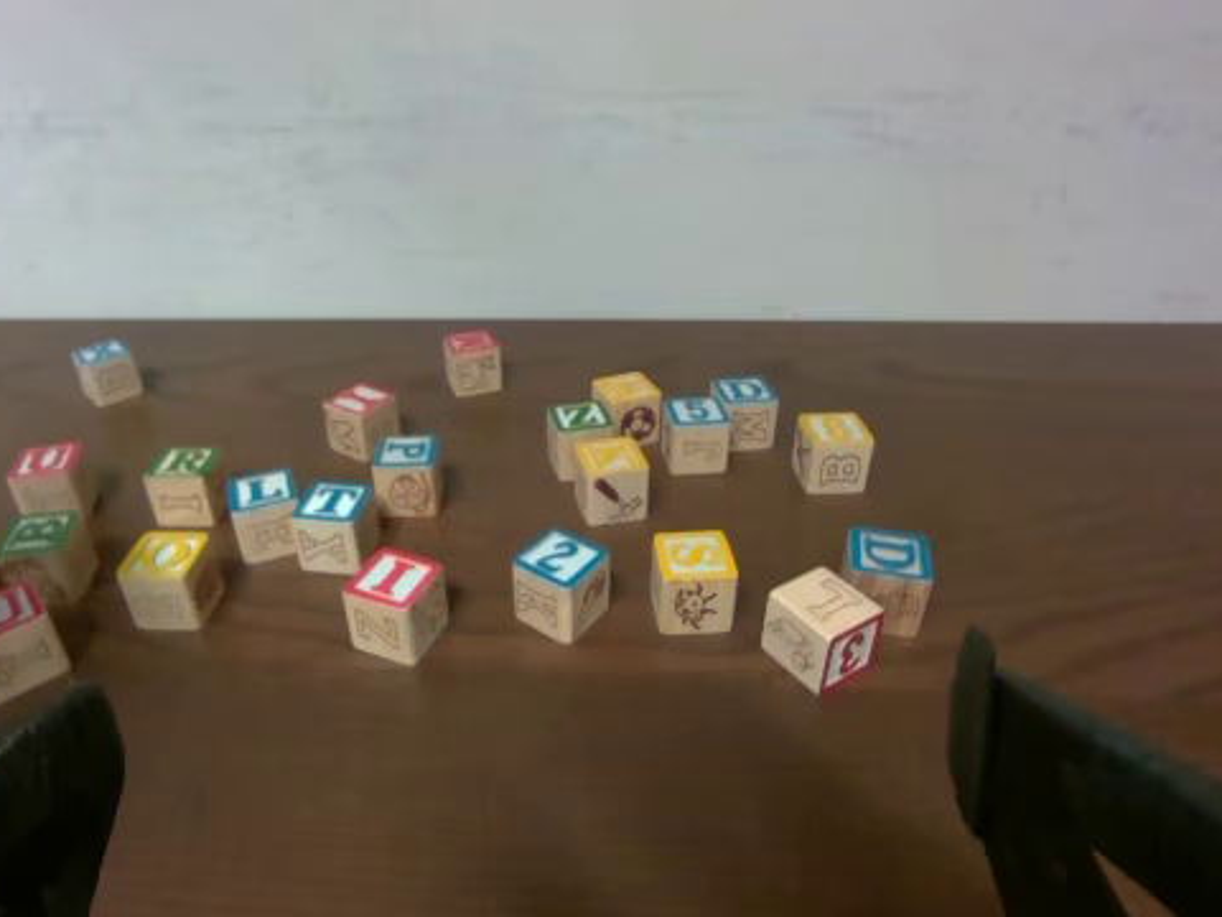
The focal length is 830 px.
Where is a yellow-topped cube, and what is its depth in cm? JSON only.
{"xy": [171, 587], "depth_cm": 33.4}
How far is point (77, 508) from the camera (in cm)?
41.2
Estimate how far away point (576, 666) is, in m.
0.32
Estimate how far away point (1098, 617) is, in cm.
33.5
